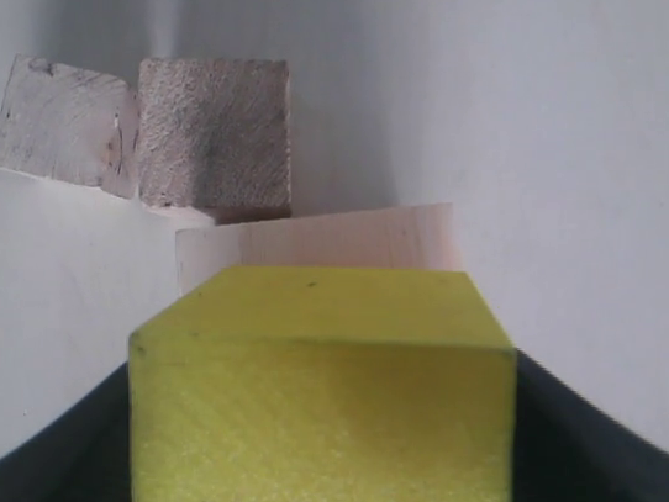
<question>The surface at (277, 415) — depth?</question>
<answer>0.088m.</answer>
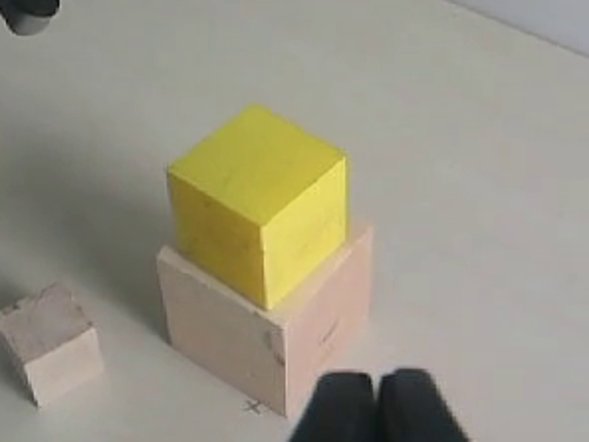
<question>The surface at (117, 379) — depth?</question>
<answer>0.542m.</answer>
